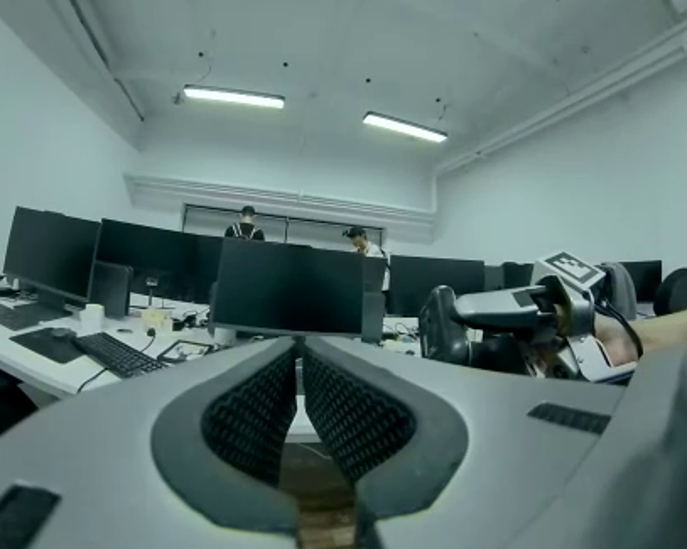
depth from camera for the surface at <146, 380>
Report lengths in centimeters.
6.5
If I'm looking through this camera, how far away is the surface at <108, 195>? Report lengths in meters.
2.386
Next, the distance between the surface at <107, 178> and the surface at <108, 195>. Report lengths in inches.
9.3
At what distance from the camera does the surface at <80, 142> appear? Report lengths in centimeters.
159.5
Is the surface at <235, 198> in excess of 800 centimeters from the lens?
no
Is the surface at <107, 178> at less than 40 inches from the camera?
no
